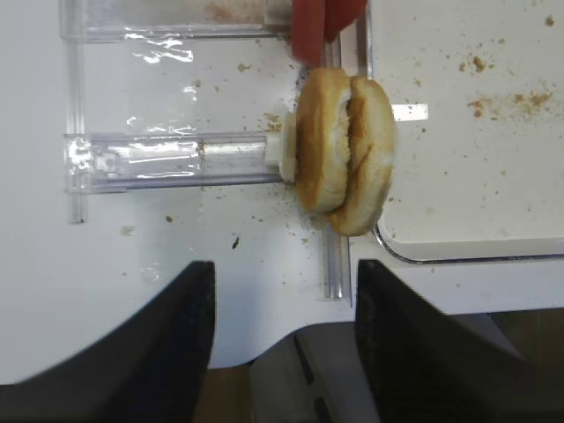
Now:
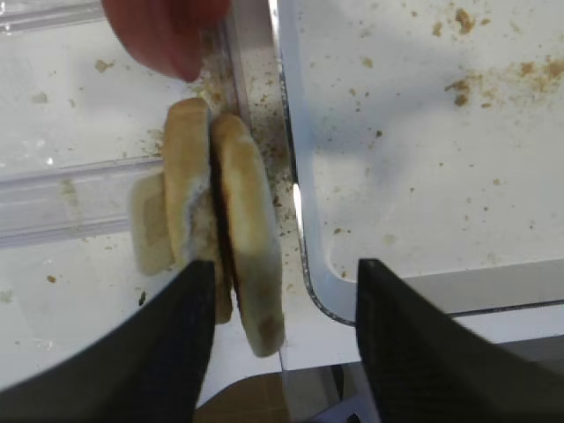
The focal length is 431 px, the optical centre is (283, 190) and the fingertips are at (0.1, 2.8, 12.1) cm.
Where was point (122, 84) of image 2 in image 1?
[253, 80]
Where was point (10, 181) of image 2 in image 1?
[159, 138]
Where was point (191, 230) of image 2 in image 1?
[338, 120]
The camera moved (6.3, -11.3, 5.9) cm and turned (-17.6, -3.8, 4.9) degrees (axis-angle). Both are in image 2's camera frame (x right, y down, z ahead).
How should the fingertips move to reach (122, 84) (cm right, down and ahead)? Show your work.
Same point in image 1: (253, 80)
Lens distortion: small
With the camera's turn undone = (253, 80) rotated by (17.6, 3.8, -4.9) degrees = (263, -75)
Shift in y = -75 - 84 = -159 px
Pixels from centre = -75 - 190 = -265 px
Depth = (focal length * move down - pixels from centre * move ahead) / shift = (431 * (-11.3) - (-265) * 5.9) / (-159) = (-4870.3 - (-1563.5)) / (-159) = -3306.8 / (-159) = 20.8 cm
Right of the camera = (x - centre x) * depth / focal length = (122 - 283) * 20.8 / 431 = -7.8 cm
Down from the camera = (y - centre y) * depth / focal length = (84 - 190) * 20.8 / 431 = -5.1 cm
Offset = (right, down, depth) - fingertips = (-7.8, -5.1, 20.8) - (0.1, 2.8, 12.1) = (-7.9, -7.9, 8.7) cm
Between the fingers? no
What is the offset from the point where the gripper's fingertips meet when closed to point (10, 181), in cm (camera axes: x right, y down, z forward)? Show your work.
Same point in image 1: (159, 138)
Lens distortion: small
With the camera's turn undone = (159, 138) rotated by (17.6, 3.8, -4.9) degrees = (170, 7)
Shift in y = 7 - 181 = -174 px
Pixels from centre = 7 - 190 = -183 px
Depth = (focal length * move down - pixels from centre * move ahead) / shift = (431 * (-11.3) - (-183) * 5.9) / (-174) = (-4870.3 - (-1079.7)) / (-174) = -3790.6 / (-174) = 21.8 cm
Right of the camera = (x - centre x) * depth / focal length = (10 - 283) * 21.8 / 431 = -13.8 cm
Down from the camera = (y - centre y) * depth / focal length = (181 - 190) * 21.8 / 431 = -0.5 cm
Offset = (right, down, depth) - fingertips = (-13.8, -0.5, 21.8) - (0.1, 2.8, 12.1) = (-13.9, -3.3, 9.7) cm
Between the fingers? no
